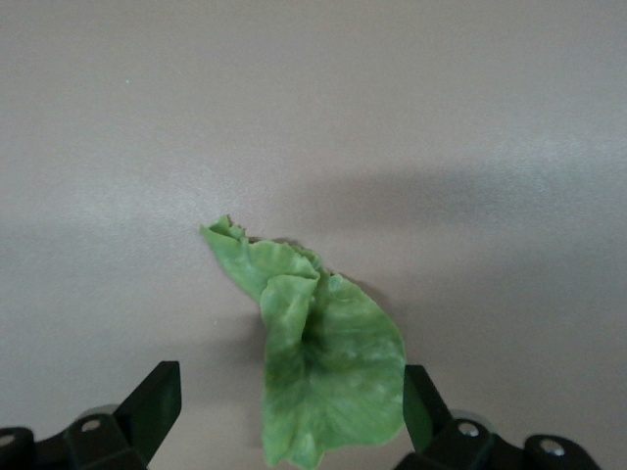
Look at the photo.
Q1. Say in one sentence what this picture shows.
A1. A crumpled green lettuce leaf lies on a plain grey surface between two black gripper fingers.

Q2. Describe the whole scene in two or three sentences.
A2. A single green lettuce leaf, folded and wrinkled, rests on a smooth greyish surface with soft shadows and a faint sheen. Two black gripper fingers reach in from the lower left and lower right, with the leaf between them. Nothing else is on the surface.

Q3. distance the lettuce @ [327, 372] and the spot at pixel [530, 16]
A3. From the lettuce @ [327, 372] to the spot at pixel [530, 16] it is 22 cm.

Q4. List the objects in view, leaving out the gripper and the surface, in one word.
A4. Lettuce

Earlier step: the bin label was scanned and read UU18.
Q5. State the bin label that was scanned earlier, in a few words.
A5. Bin label UU18

